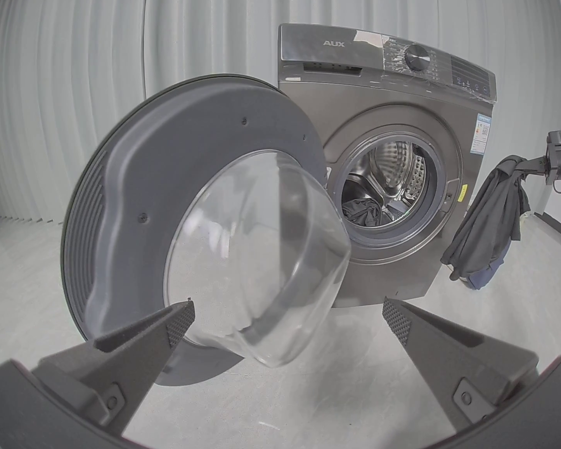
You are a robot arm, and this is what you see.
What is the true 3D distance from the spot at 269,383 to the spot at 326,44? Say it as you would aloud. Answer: eighty-four centimetres
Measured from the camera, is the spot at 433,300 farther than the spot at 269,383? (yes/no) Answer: yes
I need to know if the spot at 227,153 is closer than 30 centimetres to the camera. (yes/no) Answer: yes
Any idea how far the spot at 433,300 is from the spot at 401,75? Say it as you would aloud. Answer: eighty-four centimetres
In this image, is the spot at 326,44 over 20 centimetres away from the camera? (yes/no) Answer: yes
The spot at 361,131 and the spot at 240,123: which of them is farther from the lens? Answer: the spot at 361,131
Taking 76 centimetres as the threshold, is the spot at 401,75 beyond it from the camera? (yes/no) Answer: no
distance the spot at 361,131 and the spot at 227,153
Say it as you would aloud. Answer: thirty-four centimetres
